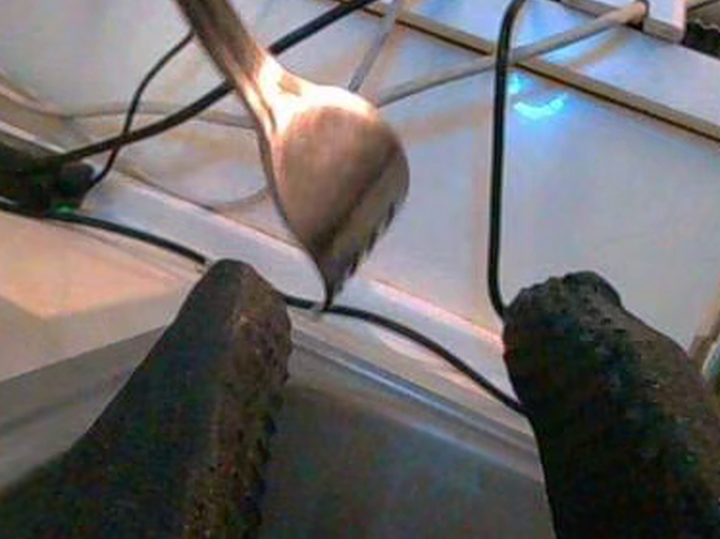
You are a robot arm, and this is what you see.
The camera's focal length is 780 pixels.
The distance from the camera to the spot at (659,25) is 42.2 centimetres.
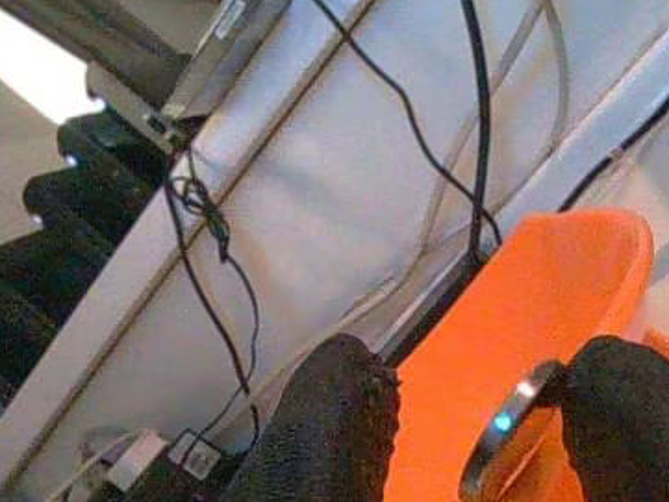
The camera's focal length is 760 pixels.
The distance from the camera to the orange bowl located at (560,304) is 22.5 centimetres.
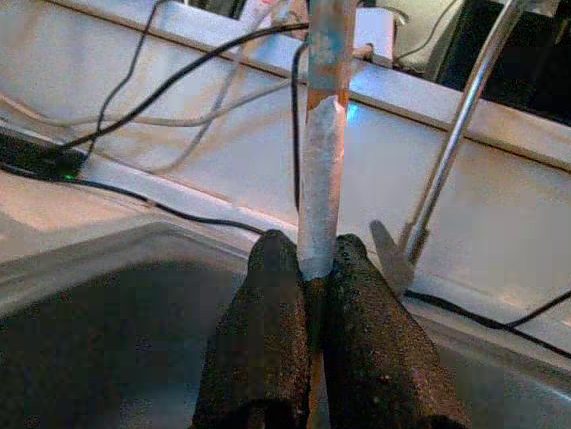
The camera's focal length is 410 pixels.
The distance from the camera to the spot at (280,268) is 7.9 centimetres.
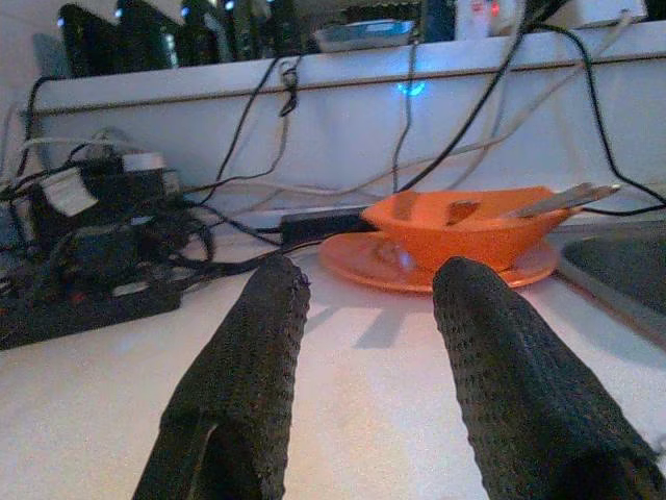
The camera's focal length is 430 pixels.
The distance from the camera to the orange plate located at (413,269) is 38.6 centimetres.
